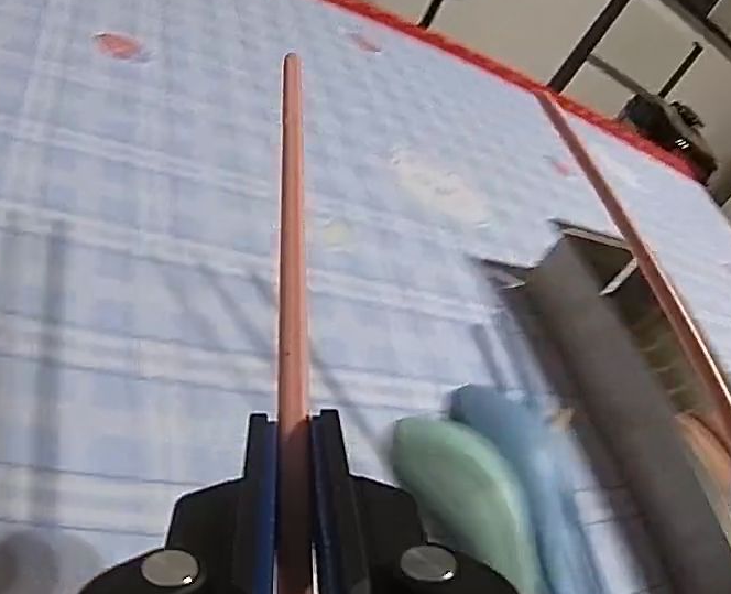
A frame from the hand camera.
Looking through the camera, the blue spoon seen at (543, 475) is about 9.4 inches away.
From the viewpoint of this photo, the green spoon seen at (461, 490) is 8.2 inches away.
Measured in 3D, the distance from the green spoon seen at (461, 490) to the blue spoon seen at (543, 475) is 1.8 inches.
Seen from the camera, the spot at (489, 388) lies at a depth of 10.5 inches.
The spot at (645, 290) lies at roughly 14.9 inches from the camera.
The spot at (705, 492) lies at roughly 9.9 inches from the camera.
